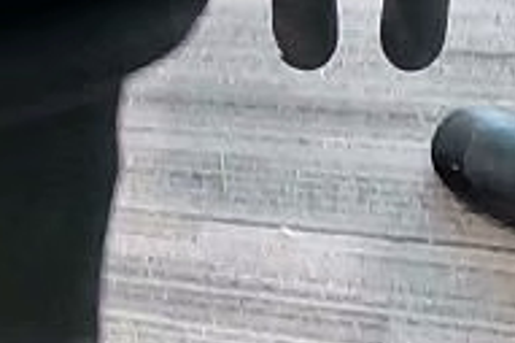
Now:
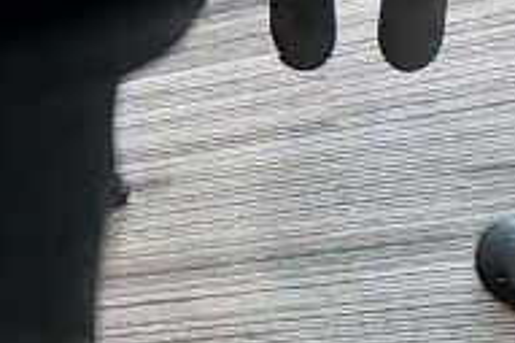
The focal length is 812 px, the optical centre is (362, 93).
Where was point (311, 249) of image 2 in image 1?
[272, 103]
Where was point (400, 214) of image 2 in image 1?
[367, 85]
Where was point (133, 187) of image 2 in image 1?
hidden
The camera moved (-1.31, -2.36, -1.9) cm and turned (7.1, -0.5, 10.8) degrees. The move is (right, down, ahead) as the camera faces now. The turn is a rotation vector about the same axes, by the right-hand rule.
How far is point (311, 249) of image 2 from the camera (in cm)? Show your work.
In image 1: (272, 103)
Lens distortion: small
With the camera's turn undone = (272, 103) rotated by (-7.1, 0.5, -10.8) degrees = (291, 220)
Parallax in y = 220 - 249 = -29 px
Pixels from centre = 220 - 93 = 127 px
Depth = (focal length × move down - pixels from centre × move ahead) / parallax = (812 × (-2.36) - 127 × (-1.9)) / (-29) = (-1916.32 - (-241.3)) / (-29) = -1675.02 / (-29) = 57.8 cm
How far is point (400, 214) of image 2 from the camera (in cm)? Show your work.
In image 1: (367, 85)
Lens distortion: small
With the camera's turn undone = (367, 85) rotated by (-7.1, 0.5, -10.8) degrees = (382, 184)
Parallax in y = 184 - 214 = -30 px
Pixels from centre = 184 - 93 = 91 px
Depth = (focal length × move down - pixels from centre × move ahead) / parallax = (812 × (-2.36) - 91 × (-1.9)) / (-30) = (-1916.32 - (-172.9)) / (-30) = -1743.42 / (-30) = 58.1 cm
